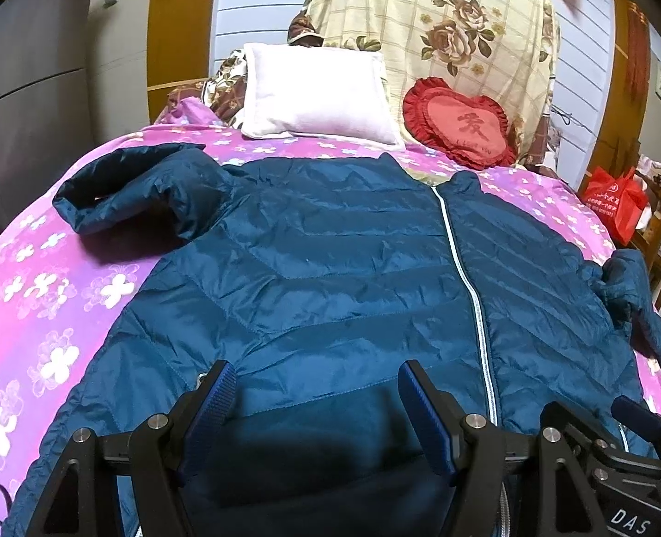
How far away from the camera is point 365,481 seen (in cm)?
10.3

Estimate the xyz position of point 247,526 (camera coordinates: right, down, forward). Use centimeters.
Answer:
(-3.4, 11.0, 8.0)

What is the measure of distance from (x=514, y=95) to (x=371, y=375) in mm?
1156

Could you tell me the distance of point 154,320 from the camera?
0.518ft

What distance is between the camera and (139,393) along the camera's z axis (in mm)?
120

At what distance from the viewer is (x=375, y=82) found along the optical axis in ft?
2.282

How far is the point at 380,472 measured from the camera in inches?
4.23

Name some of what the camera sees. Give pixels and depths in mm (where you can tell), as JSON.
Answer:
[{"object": "pink flowered sheet", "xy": [30, 313]}, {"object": "red heart cushion", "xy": [460, 123], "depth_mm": 802}, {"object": "red bag", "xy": [616, 196]}, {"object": "dark teal quilted jacket", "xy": [340, 266], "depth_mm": 229}, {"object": "white pillow", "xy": [316, 95], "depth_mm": 617}]

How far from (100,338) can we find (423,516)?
244mm

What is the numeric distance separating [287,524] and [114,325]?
0.538 feet

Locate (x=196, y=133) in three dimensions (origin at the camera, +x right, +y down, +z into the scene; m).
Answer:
(-0.333, -0.350, 0.606)

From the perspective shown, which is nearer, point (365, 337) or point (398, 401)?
point (398, 401)

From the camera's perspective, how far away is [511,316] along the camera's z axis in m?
0.209

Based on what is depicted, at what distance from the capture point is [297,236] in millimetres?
248

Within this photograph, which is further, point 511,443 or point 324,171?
point 324,171

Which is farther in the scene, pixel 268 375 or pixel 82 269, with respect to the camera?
pixel 82 269

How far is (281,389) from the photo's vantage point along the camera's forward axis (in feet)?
0.462

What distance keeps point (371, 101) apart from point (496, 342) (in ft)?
2.277
